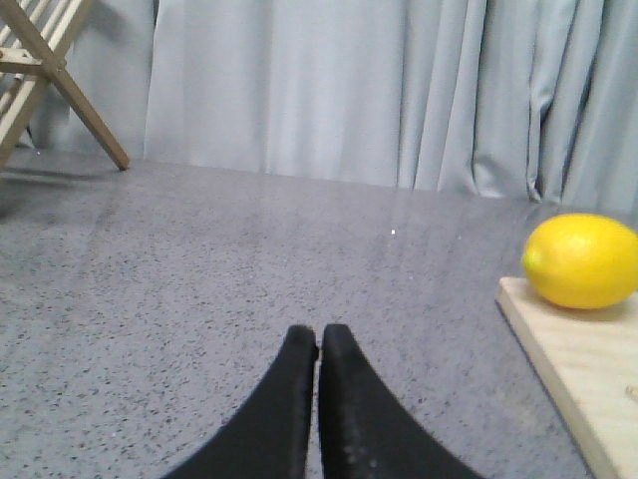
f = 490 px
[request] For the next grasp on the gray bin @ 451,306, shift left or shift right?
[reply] Not found.
